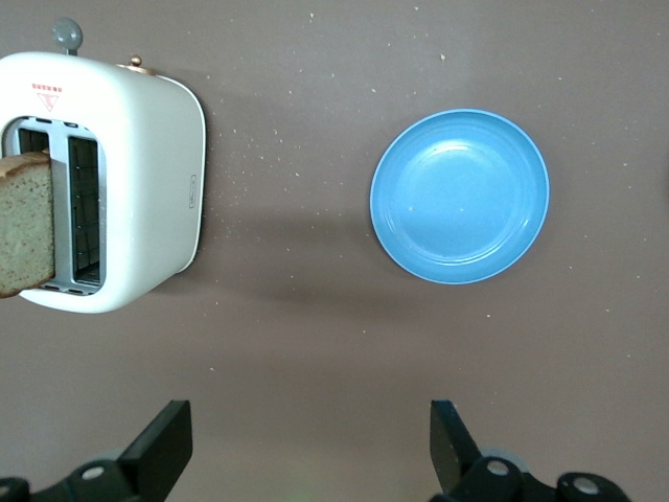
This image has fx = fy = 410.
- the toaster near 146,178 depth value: 14 inches
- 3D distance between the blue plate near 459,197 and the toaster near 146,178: 13 inches
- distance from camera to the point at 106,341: 22 inches
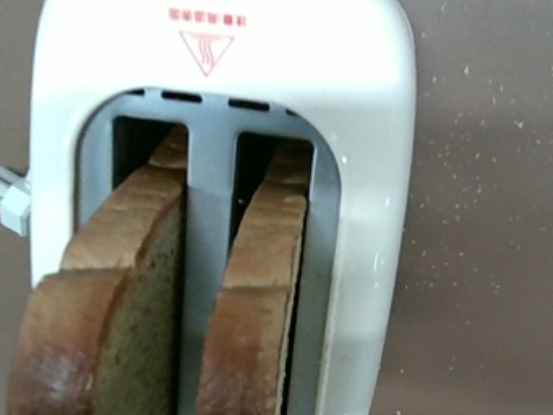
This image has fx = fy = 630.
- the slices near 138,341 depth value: 8 inches
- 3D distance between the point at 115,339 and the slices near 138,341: 1 inch
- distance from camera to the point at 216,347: 6 inches
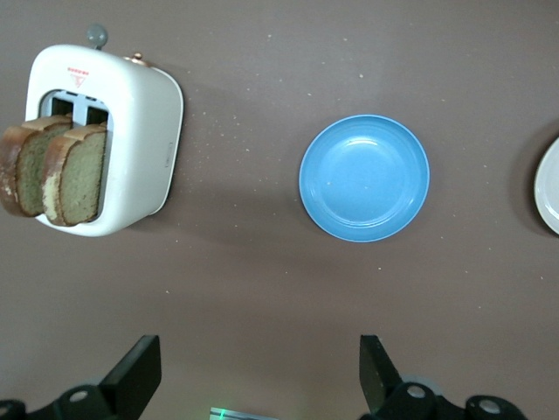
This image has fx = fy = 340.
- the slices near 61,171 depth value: 13 inches
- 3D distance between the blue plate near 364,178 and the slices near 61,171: 16 inches
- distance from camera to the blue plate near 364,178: 21 inches
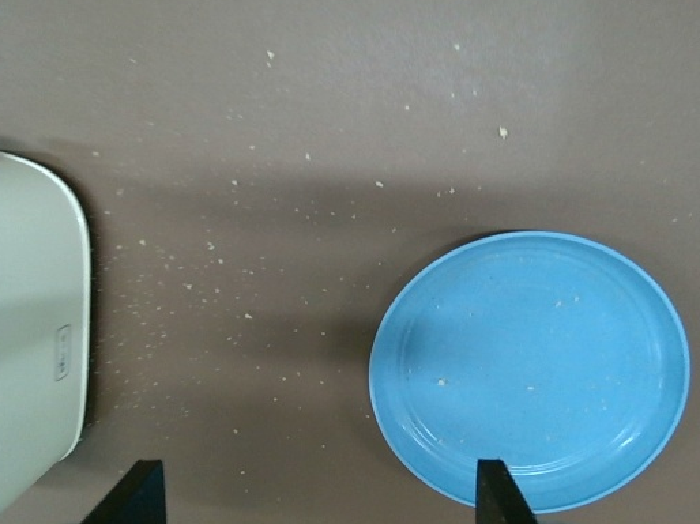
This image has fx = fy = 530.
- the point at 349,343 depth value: 14 inches
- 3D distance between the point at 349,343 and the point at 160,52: 9 inches
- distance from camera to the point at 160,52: 13 inches
